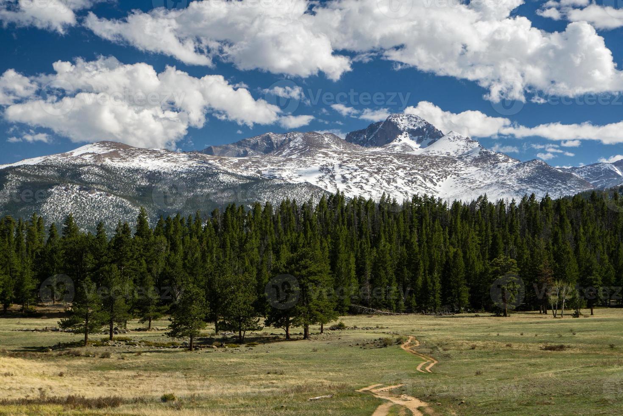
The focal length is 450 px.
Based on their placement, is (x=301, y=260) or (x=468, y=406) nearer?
(x=468, y=406)

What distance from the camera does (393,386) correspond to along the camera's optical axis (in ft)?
103

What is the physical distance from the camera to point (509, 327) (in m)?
69.2

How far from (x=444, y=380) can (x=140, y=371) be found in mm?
28130

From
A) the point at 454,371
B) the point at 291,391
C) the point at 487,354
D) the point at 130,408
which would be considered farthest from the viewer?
the point at 487,354

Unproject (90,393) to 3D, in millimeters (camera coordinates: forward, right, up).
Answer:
(32094, -15893, -13359)

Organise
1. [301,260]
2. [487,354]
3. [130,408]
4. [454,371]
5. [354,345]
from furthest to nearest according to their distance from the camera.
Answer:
[301,260] → [354,345] → [487,354] → [454,371] → [130,408]

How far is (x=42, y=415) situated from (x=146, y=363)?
24979 millimetres

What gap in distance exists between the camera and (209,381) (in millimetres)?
36344

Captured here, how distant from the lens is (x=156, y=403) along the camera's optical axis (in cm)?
2755

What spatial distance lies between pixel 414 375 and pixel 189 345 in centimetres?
3850

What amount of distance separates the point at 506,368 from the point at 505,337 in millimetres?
23577

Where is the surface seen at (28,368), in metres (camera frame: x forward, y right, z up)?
(41.16, -26.14, -14.82)

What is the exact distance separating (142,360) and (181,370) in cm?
846

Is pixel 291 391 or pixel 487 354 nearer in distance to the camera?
pixel 291 391

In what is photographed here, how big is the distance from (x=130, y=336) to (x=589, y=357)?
202 feet

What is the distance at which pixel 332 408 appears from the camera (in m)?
24.4

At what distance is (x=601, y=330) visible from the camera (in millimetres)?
55969

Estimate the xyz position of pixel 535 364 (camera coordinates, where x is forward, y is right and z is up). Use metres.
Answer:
(36.78, 18.53, -12.90)

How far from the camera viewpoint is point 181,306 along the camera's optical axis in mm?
59562

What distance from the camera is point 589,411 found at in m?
19.2

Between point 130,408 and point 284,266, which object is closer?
point 130,408

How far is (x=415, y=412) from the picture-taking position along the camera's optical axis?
2327 cm
